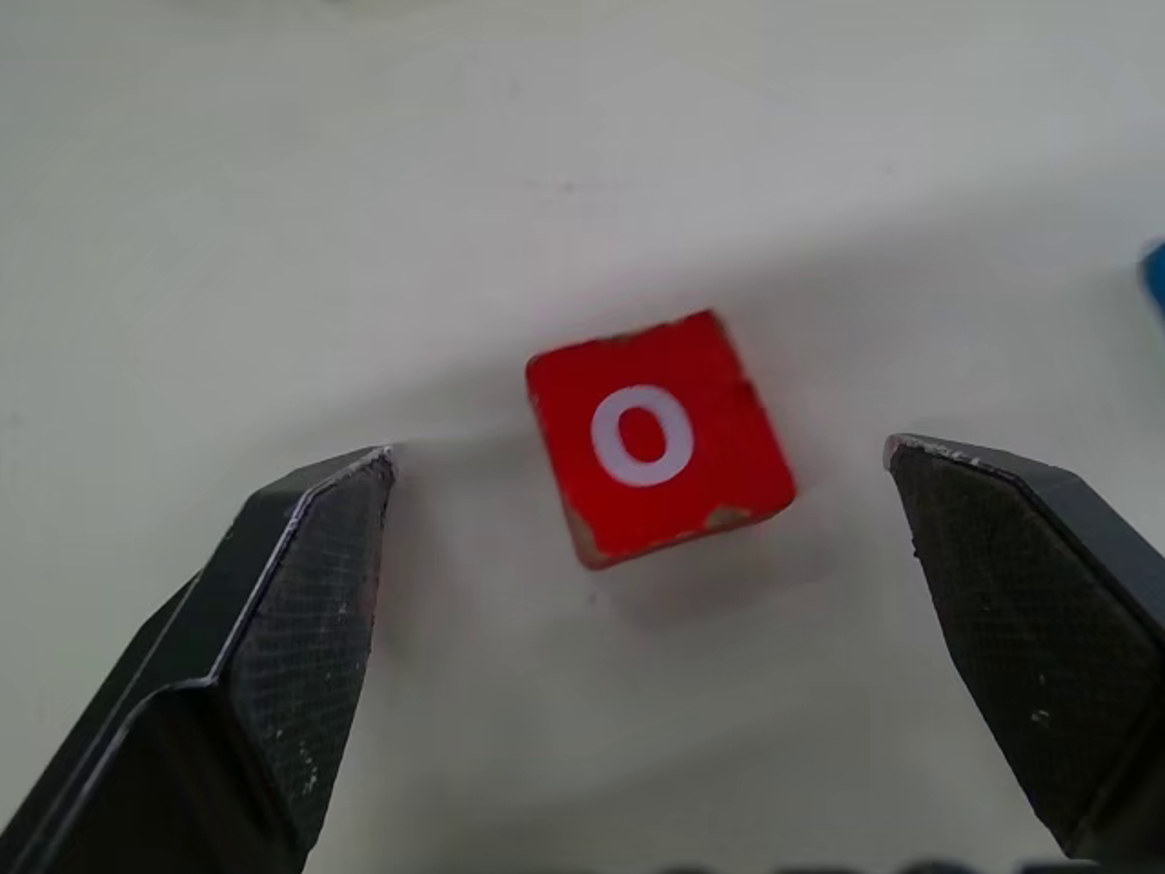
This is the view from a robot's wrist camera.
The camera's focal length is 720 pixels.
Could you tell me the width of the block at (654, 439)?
roughly 3 cm

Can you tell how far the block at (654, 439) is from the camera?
roughly 10 cm

